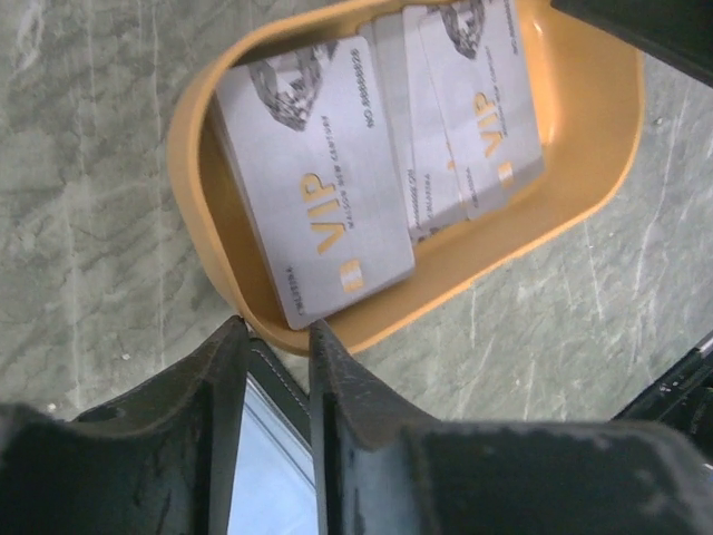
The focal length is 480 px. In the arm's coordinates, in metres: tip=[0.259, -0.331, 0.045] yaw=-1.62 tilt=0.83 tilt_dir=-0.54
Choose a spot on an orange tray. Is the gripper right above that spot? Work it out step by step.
Orange tray: pixel (585, 66)
Going straight down, the gripper lands at: (264, 318)
Offset right in the picture ≈ 0.148 m
Offset up in the picture ≈ 0.094 m
Picture right, in the arm's axes = (cos(yaw), sin(yaw)) = (cos(-1.62), sin(-1.62)) = (-0.049, -0.999)
Picture up, in the arm's axes = (-sin(yaw), cos(yaw)) = (0.999, -0.049)
Move = offset right × picture right + offset up × picture up = 0.148 × (-0.049, -0.999) + 0.094 × (0.999, -0.049) = (0.087, -0.152) m
New position = tip + move = (0.259, -0.331) + (0.087, -0.152) = (0.346, -0.483) m
Length of the move = √(0.087² + (-0.152)²) = 0.175 m
Lined up (within 0.02 m)? 0.175 ≥ 0.02, so no
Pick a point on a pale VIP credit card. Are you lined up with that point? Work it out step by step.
Pale VIP credit card: pixel (306, 144)
Going straight down, the gripper lands at: (264, 318)
Offset right in the picture ≈ 0.015 m
Offset up in the picture ≈ 0.057 m
Picture right, in the arm's axes = (cos(yaw), sin(yaw)) = (cos(-1.62), sin(-1.62)) = (-0.049, -0.999)
Picture up, in the arm's axes = (-sin(yaw), cos(yaw)) = (0.999, -0.049)
Move = offset right × picture right + offset up × picture up = 0.015 × (-0.049, -0.999) + 0.057 × (0.999, -0.049) = (0.056, -0.018) m
New position = tip + move = (0.259, -0.331) + (0.056, -0.018) = (0.315, -0.349) m
Length of the move = √(0.056² + (-0.018)²) = 0.059 m
Lined up (within 0.02 m)? 0.059 ≥ 0.02, so no
